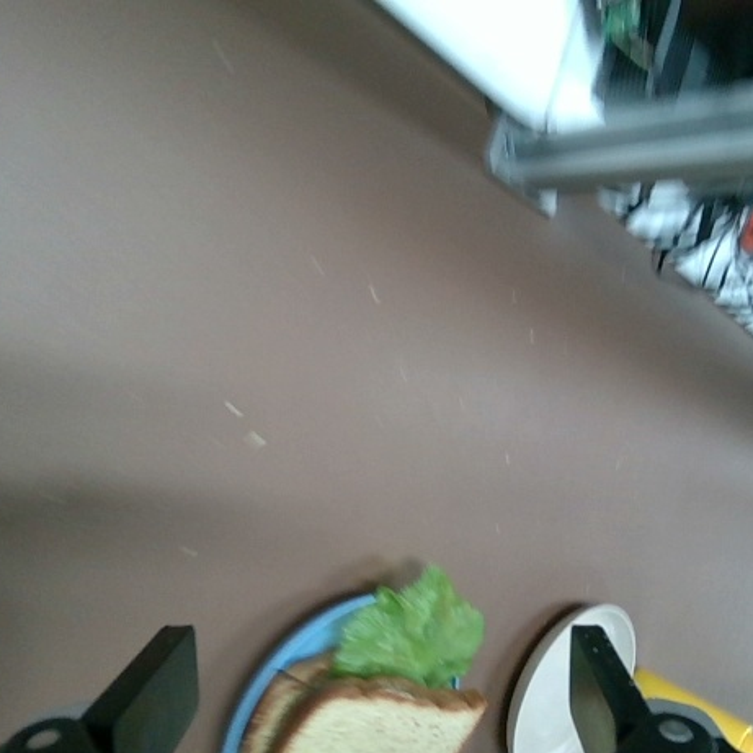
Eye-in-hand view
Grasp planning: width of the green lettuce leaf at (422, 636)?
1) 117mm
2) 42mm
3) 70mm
3
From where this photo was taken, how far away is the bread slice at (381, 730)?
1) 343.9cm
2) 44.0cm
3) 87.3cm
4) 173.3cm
2
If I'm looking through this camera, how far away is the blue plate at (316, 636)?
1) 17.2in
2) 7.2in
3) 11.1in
1
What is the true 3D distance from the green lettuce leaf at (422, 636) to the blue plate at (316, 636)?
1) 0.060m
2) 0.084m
2
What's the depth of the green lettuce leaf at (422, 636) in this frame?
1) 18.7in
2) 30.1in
1
